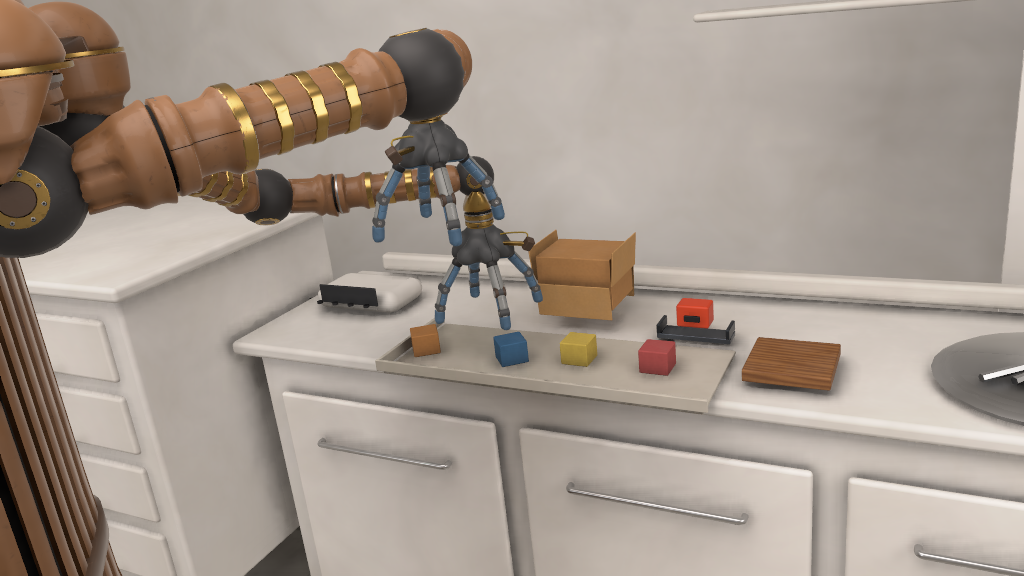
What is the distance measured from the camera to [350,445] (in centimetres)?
204.5

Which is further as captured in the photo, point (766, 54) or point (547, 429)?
point (766, 54)

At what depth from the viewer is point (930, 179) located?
98.63 inches

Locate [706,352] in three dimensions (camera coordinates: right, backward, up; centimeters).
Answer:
(40.3, -174.0, -13.4)

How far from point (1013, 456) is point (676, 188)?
1623 millimetres

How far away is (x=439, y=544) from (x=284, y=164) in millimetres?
2103

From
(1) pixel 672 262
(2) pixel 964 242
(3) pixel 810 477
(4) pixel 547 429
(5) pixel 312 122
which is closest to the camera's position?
(5) pixel 312 122

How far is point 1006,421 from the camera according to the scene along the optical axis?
139.7 centimetres

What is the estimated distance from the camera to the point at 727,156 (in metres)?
2.749

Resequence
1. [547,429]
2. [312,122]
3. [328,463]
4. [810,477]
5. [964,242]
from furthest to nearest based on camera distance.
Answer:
[964,242] > [328,463] > [547,429] > [810,477] > [312,122]

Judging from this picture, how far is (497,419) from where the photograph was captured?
1.847m

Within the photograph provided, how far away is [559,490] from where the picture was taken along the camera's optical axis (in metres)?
1.804

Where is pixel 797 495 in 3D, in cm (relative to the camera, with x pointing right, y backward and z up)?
(52.9, -155.7, -38.4)

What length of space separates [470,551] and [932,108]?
5.912 feet

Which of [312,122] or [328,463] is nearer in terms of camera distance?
[312,122]

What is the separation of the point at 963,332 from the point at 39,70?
169.3cm

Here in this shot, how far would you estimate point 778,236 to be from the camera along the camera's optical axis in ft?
9.075

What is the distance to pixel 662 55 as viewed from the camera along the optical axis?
2.728 m

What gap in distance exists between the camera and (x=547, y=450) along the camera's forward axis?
5.842 ft

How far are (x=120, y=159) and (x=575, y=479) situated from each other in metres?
1.225

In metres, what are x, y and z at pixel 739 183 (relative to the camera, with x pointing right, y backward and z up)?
(0.748, -2.762, 0.343)

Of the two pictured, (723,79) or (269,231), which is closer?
(269,231)

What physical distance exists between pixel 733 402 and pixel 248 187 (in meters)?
0.977
